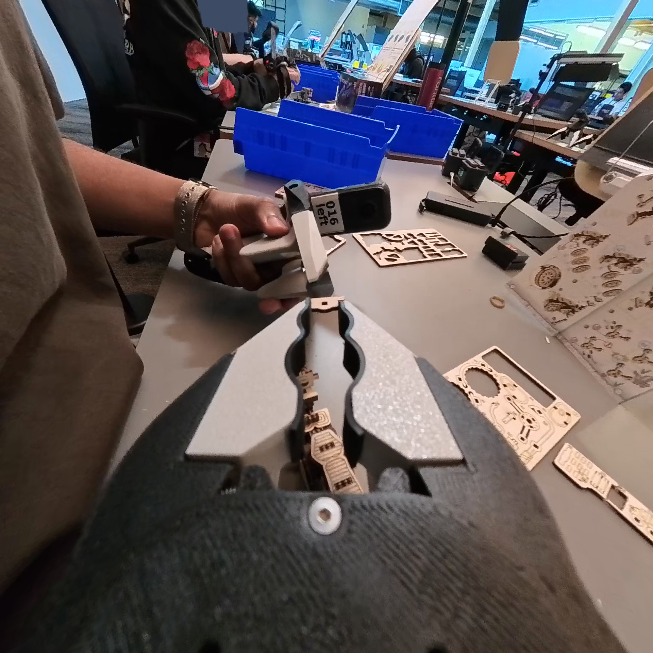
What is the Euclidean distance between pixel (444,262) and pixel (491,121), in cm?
260.3 cm.

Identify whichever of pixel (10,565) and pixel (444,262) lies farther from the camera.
Pixel (444,262).

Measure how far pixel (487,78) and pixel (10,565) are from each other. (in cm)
327.6 cm.

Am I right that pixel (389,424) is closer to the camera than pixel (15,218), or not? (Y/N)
Y.

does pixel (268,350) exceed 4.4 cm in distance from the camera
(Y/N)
Y.

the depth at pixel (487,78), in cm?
219.7 cm.

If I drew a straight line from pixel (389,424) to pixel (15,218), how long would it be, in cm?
20.9 cm.

